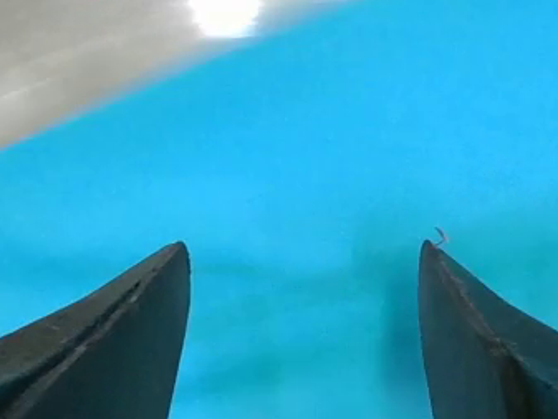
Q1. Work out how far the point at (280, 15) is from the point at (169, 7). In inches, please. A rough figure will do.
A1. 2 inches.

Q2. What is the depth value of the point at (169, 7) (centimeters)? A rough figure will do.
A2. 27 centimeters.

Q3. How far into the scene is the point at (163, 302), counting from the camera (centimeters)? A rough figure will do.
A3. 13 centimeters.

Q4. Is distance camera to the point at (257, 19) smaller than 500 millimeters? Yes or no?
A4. Yes.

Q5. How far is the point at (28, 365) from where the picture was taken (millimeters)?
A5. 85 millimeters.

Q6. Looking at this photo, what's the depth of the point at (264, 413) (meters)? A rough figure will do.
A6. 0.29 meters.

